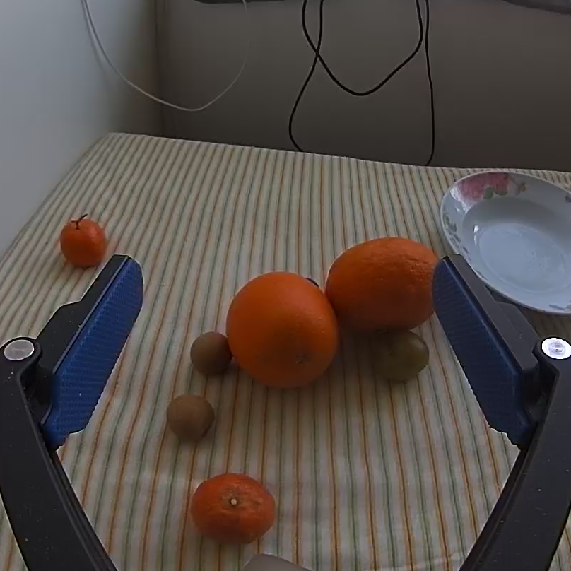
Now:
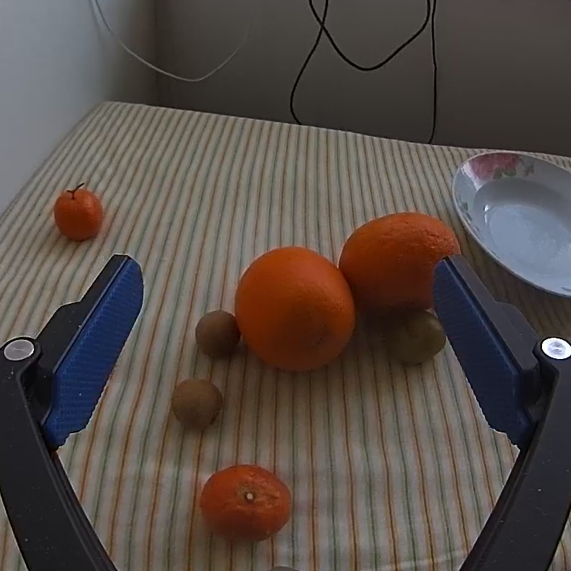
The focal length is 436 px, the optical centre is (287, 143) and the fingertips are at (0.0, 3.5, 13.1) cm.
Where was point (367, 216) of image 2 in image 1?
[358, 239]
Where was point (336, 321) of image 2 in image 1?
[318, 340]
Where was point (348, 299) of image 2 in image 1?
[331, 321]
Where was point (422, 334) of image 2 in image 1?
[405, 353]
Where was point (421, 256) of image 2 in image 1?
[400, 280]
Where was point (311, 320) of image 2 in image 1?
[295, 339]
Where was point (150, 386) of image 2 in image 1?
[147, 401]
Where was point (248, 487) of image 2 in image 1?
[233, 493]
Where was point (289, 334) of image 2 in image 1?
[275, 352]
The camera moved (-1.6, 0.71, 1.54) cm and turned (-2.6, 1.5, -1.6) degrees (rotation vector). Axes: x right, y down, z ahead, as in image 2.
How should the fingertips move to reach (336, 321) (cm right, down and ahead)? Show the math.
Same point in image 1: (318, 340)
Lens distortion: large, but it has little effect on this depth
With the camera's turn undone = (318, 340) rotated by (2.6, -1.5, 1.6) degrees = (301, 317)
Shift in x = 301 - 336 = -35 px
Pixels from centre = 301 - 287 = 14 px
Depth = (focal length * move right - pixels from centre * move ahead) / shift = (436 * (-1.6) - 14 * 1.54) / (-35) = (-697.6 - 21.56) / (-35) = -719.16 / (-35) = 20.5 cm
Right of the camera: about 2.4 cm
Down from the camera: about 9.0 cm
Offset = (right, down, depth) - fingertips = (2.4, 9.0, 20.5) - (0.0, 3.5, 13.1) = (2.4, 5.5, 7.4) cm
Is that point where the fingertips would close? no
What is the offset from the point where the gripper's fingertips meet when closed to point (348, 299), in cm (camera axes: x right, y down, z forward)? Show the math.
Same point in image 1: (331, 321)
Lens distortion: large, but it has little effect on this depth
With the camera's turn undone = (331, 321) rotated by (2.6, -1.5, 1.6) degrees = (314, 299)
Shift in x = 314 - 348 = -34 px
Pixels from centre = 314 - 287 = 27 px
Depth = (focal length * move right - pixels from centre * move ahead) / shift = (436 * (-1.6) - 27 * 1.54) / (-34) = (-697.6 - 41.58) / (-34) = -739.18 / (-34) = 21.7 cm
Right of the camera: about 3.2 cm
Down from the camera: about 8.3 cm
Offset = (right, down, depth) - fingertips = (3.2, 8.3, 21.7) - (0.0, 3.5, 13.1) = (3.2, 4.8, 8.6) cm
Is that point where the fingertips would close? no
